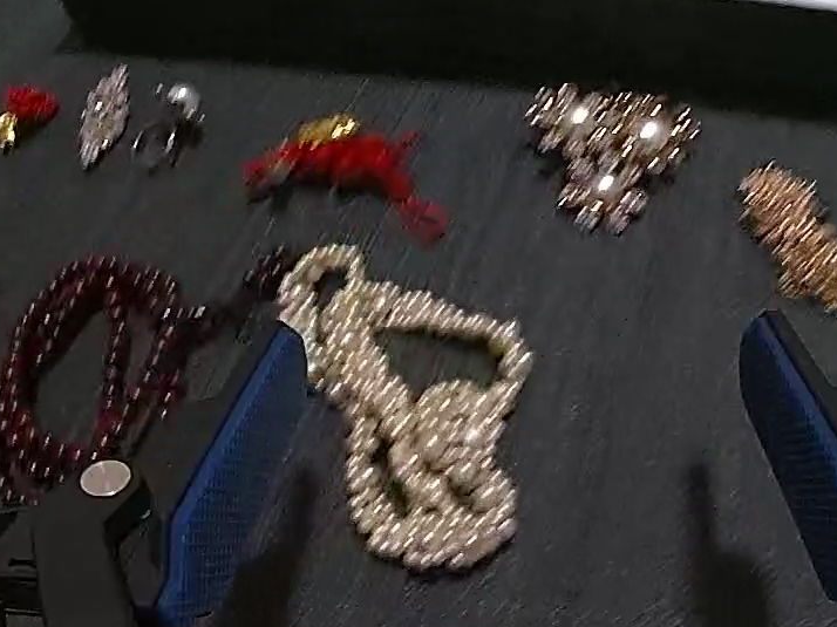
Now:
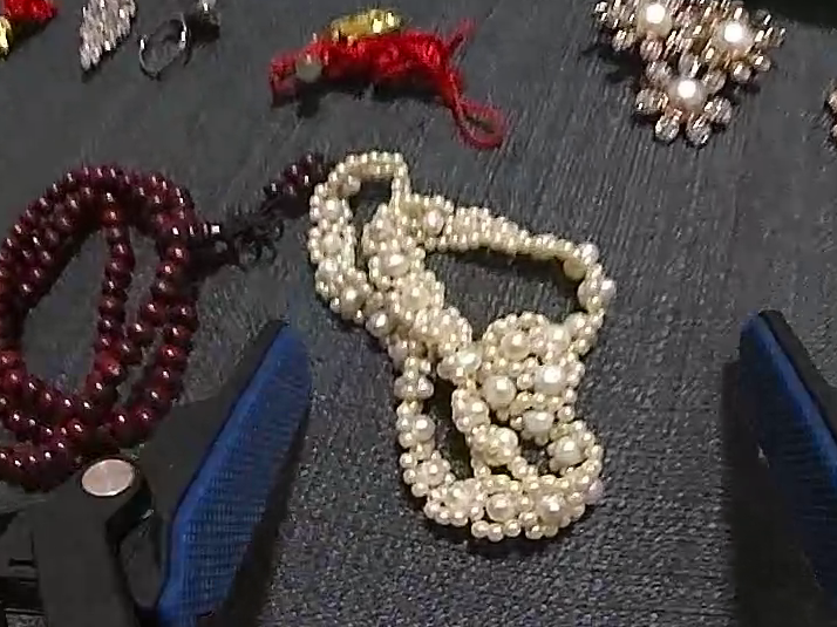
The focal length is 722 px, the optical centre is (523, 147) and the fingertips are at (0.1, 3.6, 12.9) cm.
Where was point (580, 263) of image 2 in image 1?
[503, 339]
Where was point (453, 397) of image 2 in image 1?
[392, 451]
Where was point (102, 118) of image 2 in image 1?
[100, 215]
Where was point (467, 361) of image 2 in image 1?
[405, 420]
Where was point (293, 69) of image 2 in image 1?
[266, 170]
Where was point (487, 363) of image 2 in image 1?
[421, 423]
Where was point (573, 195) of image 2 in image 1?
[502, 280]
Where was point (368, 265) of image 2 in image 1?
[326, 341]
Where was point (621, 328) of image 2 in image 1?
[538, 394]
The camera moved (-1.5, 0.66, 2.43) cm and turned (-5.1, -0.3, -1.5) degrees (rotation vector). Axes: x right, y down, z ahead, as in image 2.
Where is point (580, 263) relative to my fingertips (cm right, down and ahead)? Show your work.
In image 1: (503, 339)
Lens distortion: small
Corrected for the turn = (503, 339) rotated by (5.1, 0.3, 1.5) degrees = (503, 271)
Parallax in x = 503 − 580 = -77 px
Pixels from centre = 503 − 523 = -20 px
Depth = (focal length × move right − pixels from centre × move ahead) / parallax = (722 × (-1.5) − (-20) × 2.43) / (-77) = (-1083 − (-48.6)) / (-77) = -1034.4 / (-77) = 13.4 cm
Right of the camera = (x − centre x) × depth / focal length = (580 − 523) × 13.4 / 722 = 1.1 cm
Down from the camera = (y − centre y) × depth / focal length = (263 − 147) × 13.4 / 722 = 2.2 cm
Offset = (right, down, depth) − fingertips = (1.1, 2.2, 13.4) − (0.1, 3.6, 12.9) = (1.0, -1.4, 0.5) cm
Between the fingers? maybe
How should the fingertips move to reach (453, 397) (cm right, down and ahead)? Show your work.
In image 1: (392, 451)
Lens distortion: too large to triangulate
Depth by eye ≈ 11.3 cm
Right of the camera ≈ -1.2 cm
Down from the camera ≈ 4.1 cm
Offset = (right, down, depth) − fingertips = (-1.2, 4.1, 11.3) − (0.1, 3.6, 12.9) = (-1.3, 0.5, -1.6) cm
Between the fingers? yes
